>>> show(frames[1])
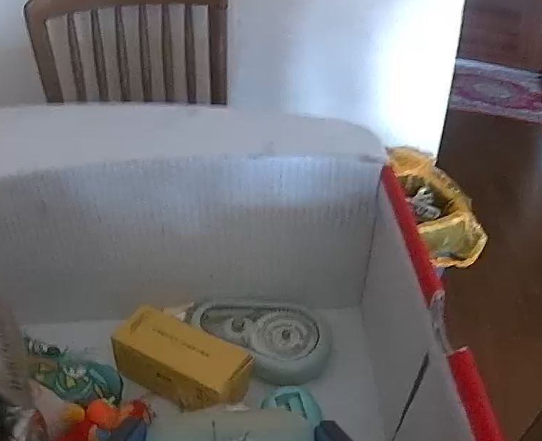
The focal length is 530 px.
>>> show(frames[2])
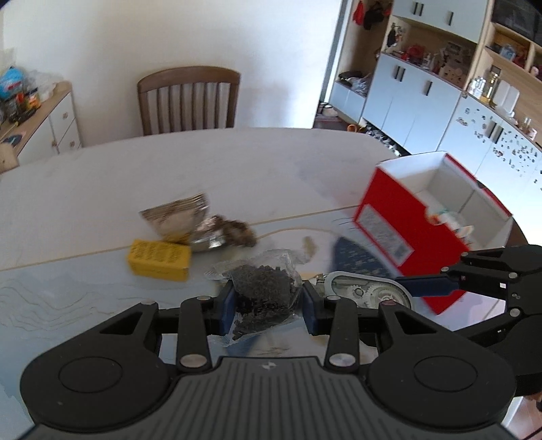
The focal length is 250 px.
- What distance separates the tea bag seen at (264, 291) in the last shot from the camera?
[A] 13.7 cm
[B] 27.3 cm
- [A]
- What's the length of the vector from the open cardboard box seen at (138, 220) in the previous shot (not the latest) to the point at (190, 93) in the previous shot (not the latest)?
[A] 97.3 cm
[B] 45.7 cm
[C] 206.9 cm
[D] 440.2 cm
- [A]
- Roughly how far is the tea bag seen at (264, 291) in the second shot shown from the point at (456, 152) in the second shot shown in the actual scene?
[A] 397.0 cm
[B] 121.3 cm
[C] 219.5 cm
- [C]
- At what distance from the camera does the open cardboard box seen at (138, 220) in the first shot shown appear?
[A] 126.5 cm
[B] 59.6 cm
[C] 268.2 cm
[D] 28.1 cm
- [D]
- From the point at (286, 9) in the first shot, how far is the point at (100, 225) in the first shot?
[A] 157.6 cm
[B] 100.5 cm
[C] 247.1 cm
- [B]
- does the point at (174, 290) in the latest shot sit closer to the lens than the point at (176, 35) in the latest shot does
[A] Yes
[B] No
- [A]
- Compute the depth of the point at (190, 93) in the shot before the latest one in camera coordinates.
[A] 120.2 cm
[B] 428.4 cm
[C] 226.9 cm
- [A]
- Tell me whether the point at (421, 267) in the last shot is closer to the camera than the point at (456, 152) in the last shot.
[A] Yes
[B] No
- [A]
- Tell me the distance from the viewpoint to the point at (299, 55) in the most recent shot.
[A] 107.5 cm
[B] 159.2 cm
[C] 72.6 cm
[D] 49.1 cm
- [A]
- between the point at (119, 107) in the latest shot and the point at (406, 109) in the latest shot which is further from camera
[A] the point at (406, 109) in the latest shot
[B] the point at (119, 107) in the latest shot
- [A]
